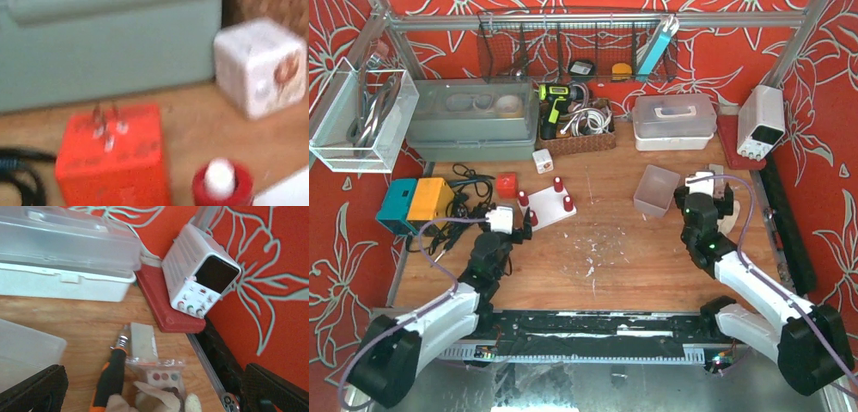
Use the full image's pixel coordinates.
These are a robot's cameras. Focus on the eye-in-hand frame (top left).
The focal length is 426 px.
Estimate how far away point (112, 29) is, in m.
0.338
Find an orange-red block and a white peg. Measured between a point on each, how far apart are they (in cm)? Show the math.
Orange-red block: at (115, 171), depth ~ 22.8 cm
White peg: at (221, 176), depth ~ 19.7 cm
Offset in the image plane ~ 5.6 cm
Depth offset = 22.8 - 19.7 = 3.1 cm
Straight-line distance = sqrt(offset in the image plane**2 + depth offset**2) = sqrt(5.6**2 + 3.1**2) = 6.4 cm
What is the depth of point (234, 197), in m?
0.195
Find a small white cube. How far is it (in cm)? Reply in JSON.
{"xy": [258, 68], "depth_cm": 31.7}
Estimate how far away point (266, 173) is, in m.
0.295
